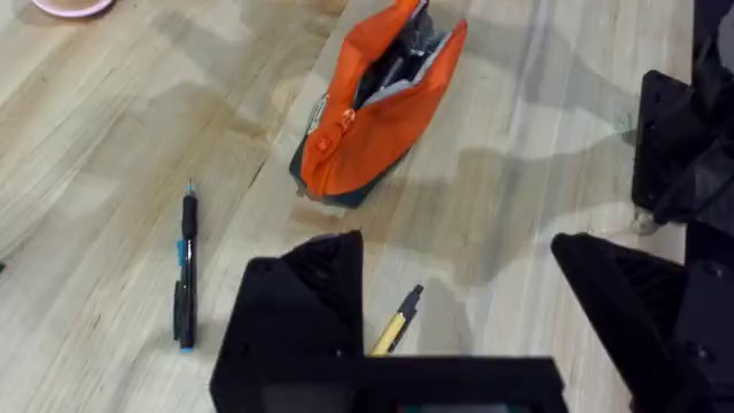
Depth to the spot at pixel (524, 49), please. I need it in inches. approx. 20.4 in
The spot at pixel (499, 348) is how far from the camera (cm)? approx. 38.0 cm
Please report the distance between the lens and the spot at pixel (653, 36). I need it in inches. approx. 22.7 in
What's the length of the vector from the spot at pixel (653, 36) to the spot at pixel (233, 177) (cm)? approx. 59.2 cm
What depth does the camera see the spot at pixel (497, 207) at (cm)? approx. 43.1 cm
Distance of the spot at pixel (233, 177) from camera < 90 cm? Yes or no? yes
